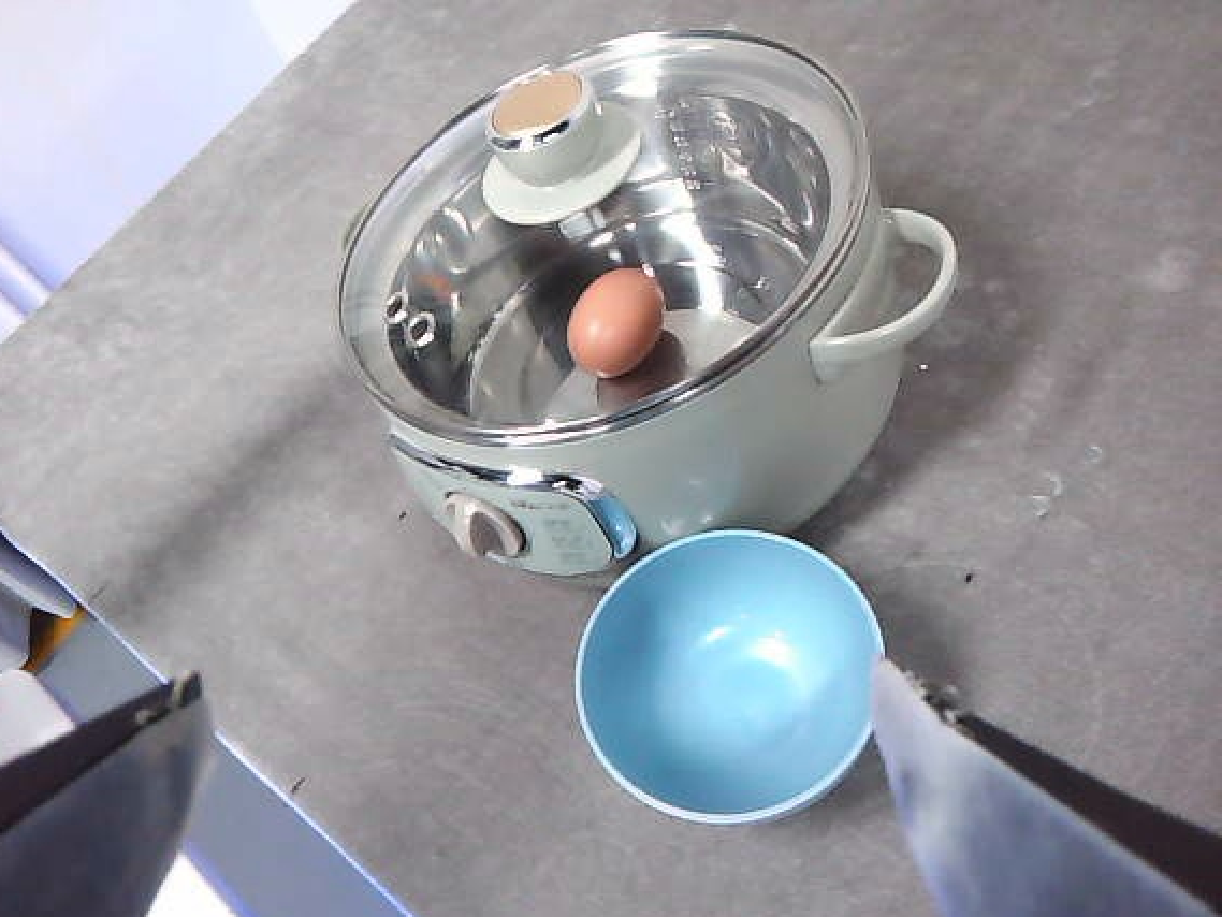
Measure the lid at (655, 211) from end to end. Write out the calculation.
Real size: about 22.8 cm
Endpoints: (358, 360), (855, 111)
Size in pixels = sqrt((855 - 358)^2 + (360 - 111)^2) = 556 px
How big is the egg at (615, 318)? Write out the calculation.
Real size: about 4.9 cm
Endpoints: (615, 271), (615, 376)
Size in pixels = 376 - 271 = 105 px
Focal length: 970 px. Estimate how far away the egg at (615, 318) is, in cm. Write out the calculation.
Distance from the camera = focal length * real size / size in pixels = 970 * 4.9 / 105 = 45.3 cm
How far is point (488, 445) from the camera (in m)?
0.37
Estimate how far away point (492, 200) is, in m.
0.40
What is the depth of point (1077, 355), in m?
0.45
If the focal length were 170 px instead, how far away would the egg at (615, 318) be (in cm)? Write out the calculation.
Distance from the camera = focal length * real size / size in pixels = 170 * 4.9 / 105 = 7.9 cm
